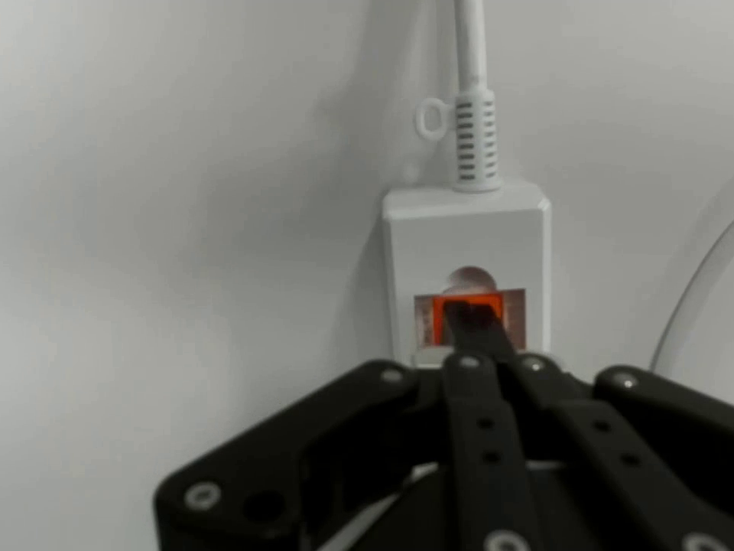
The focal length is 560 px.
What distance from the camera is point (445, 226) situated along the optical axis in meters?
0.174

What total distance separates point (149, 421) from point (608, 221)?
0.199m

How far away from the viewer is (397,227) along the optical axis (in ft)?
0.577

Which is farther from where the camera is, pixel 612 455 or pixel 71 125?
pixel 71 125

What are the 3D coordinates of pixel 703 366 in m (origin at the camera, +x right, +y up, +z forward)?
(0.127, -0.034, 0.211)

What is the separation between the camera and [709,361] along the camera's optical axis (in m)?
0.211

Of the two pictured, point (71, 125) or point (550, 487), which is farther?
point (71, 125)

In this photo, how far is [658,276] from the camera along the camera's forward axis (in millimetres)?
202

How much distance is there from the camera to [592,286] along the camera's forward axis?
205 millimetres

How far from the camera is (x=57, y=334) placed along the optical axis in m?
0.228

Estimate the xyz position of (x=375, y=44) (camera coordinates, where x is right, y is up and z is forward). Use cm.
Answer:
(0.3, 7.6, 18.6)

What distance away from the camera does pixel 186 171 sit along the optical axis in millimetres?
204

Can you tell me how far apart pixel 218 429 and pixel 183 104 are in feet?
0.431

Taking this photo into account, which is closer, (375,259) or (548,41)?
(548,41)

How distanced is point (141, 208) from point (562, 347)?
0.547 ft

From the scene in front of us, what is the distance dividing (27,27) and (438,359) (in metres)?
0.177

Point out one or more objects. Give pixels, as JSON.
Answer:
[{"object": "lit orange-red switch", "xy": [438, 320]}]

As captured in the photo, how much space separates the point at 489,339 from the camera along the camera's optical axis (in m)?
0.143
